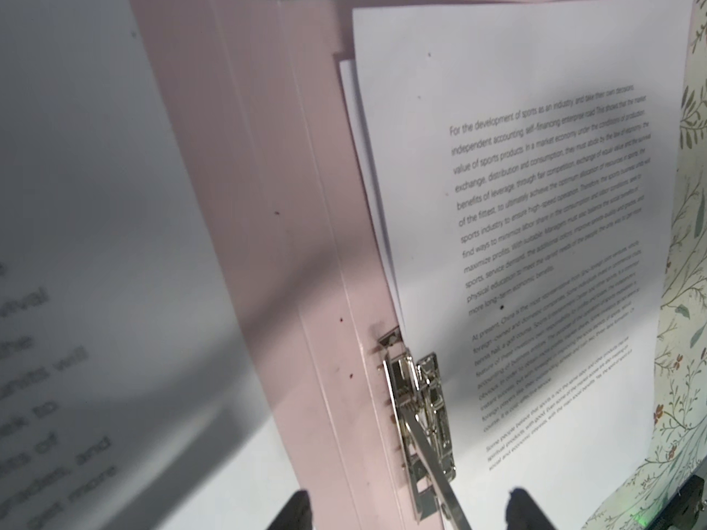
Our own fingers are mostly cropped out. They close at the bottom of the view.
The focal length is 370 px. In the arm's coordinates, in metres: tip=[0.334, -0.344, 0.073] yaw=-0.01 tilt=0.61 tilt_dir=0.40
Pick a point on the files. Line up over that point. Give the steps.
Files: pixel (536, 228)
Spot straight below the gripper: (327, 418)
Gap right in the picture ~ 0.106 m
Gap up in the picture ~ 0.062 m
Picture right, in the arm's axes = (cos(yaw), sin(yaw)) = (cos(-0.01), sin(-0.01)) = (1.000, -0.010)
Picture up, in the arm's axes = (-sin(yaw), cos(yaw)) = (0.010, 1.000)
Move = gap right * picture right + gap up * picture up = 0.106 * (1.000, -0.010) + 0.062 * (0.010, 1.000) = (0.107, 0.061) m
Goal = tip + move = (0.334, -0.344) + (0.107, 0.061) = (0.441, -0.283) m
Length of the move = sqrt(0.107**2 + 0.061**2) = 0.123 m
Already lined up (within 0.02 m)? 0.123 >= 0.02, so no
